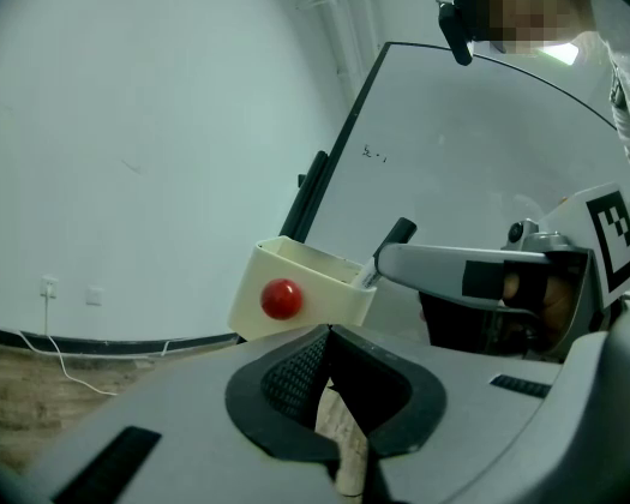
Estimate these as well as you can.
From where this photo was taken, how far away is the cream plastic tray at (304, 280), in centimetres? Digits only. 14.4
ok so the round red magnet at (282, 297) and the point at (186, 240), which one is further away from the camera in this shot point at (186, 240)
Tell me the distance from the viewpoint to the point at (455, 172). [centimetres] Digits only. 22.1
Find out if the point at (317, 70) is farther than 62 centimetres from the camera yes
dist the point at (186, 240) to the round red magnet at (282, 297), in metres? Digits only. 1.269
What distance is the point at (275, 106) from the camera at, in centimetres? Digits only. 130.3
